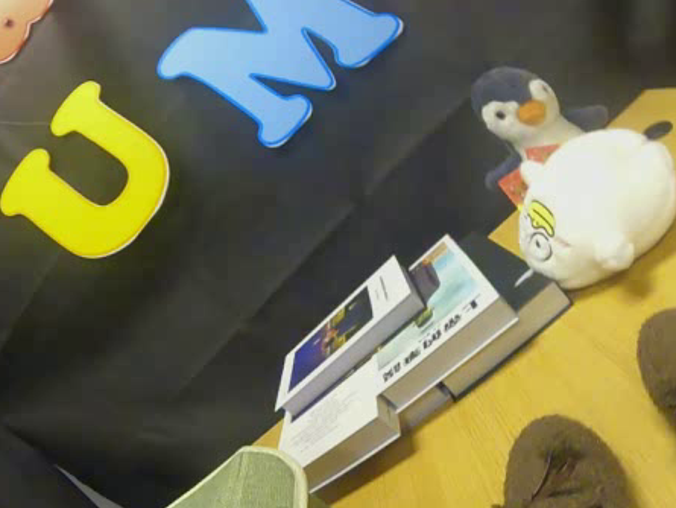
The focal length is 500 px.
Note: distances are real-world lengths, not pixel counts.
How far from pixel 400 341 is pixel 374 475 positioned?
0.170 m

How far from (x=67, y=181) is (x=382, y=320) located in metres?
0.667

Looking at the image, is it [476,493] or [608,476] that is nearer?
[608,476]

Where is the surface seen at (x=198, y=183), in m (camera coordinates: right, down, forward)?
(-0.238, -0.152, 0.857)

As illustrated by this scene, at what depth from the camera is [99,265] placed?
2.883 feet

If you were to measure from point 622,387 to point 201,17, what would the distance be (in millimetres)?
876

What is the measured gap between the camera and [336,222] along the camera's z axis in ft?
2.880

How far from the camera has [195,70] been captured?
2.656 ft

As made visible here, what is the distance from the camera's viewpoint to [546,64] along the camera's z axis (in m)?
0.779

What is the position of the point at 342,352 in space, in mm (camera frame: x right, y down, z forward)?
(6, 132, 581)

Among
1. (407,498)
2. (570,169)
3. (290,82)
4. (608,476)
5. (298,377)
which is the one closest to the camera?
(608,476)

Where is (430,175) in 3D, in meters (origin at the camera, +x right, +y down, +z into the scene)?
(0.161, -0.161, 0.856)

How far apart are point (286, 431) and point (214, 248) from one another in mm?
439

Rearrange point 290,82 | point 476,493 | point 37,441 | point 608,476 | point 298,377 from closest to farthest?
point 608,476
point 476,493
point 298,377
point 290,82
point 37,441

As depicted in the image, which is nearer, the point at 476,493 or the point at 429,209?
the point at 476,493

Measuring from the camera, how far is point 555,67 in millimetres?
778

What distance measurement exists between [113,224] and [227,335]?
326 mm

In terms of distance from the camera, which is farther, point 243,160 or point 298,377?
point 243,160

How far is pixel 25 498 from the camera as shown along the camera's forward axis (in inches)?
30.50

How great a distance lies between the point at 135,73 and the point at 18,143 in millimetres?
280

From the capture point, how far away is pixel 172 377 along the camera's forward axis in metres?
0.928

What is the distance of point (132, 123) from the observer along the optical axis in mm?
828

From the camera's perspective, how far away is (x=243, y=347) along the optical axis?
91.9cm
